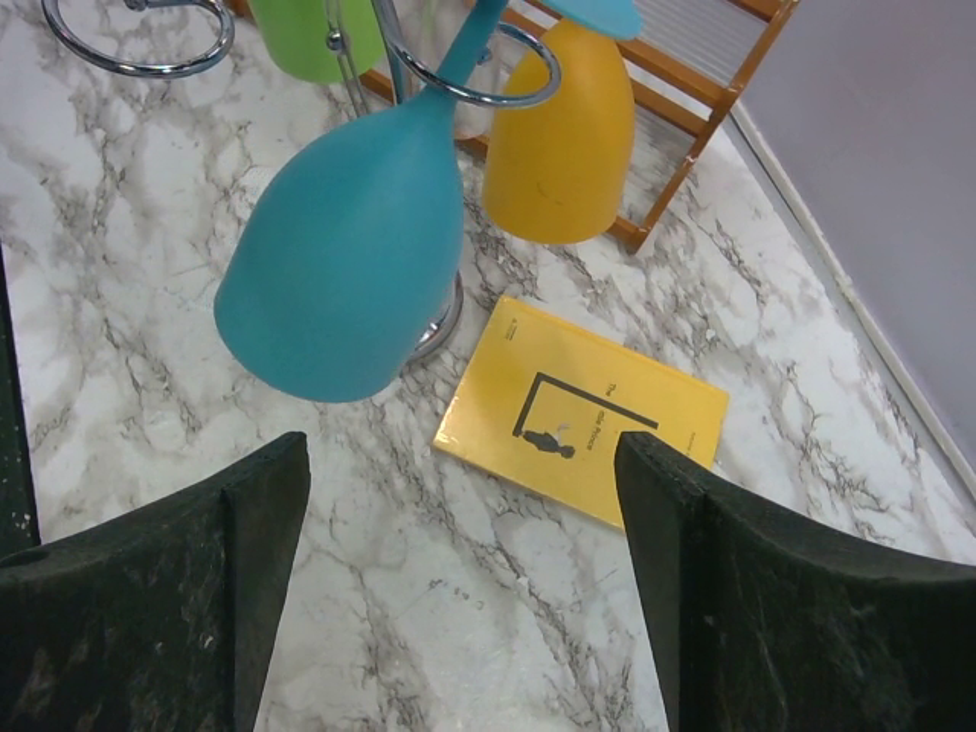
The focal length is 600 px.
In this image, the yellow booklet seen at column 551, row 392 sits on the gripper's right.
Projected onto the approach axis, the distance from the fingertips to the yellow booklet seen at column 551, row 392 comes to 21.8 cm.
